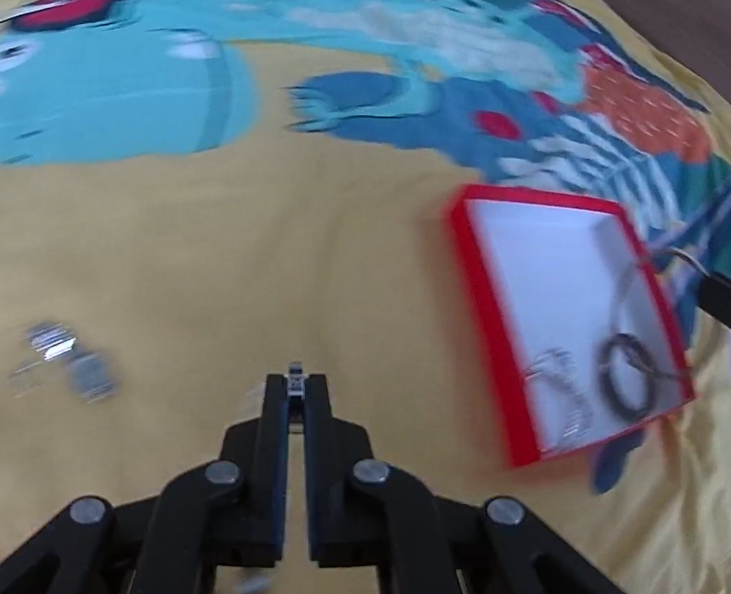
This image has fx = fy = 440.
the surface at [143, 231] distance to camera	10.3 in
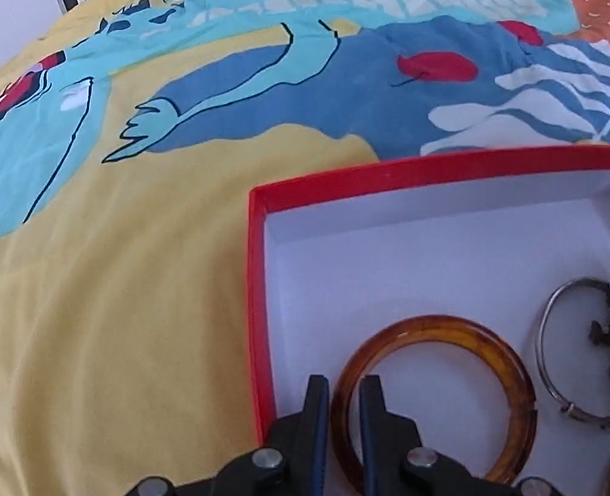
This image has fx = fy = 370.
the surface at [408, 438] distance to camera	3.1 in
